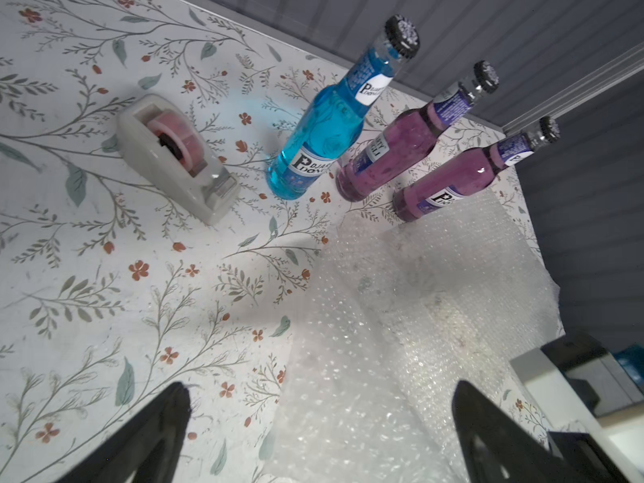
Prompt: How far is the tape dispenser @ <178, 158> from where the picture was taken? Tell me briefly.
Response: Approximately 25.4 cm.

Prompt: distance camera the spot at pixel <405, 215>
Tell me briefly.
Response: Looks like 44.1 cm.

Prompt: Which of the spot at pixel <101, 153> and the spot at pixel <79, 325> is at the greater distance from the camera? Tell me briefly.
Response: Looks like the spot at pixel <101, 153>.

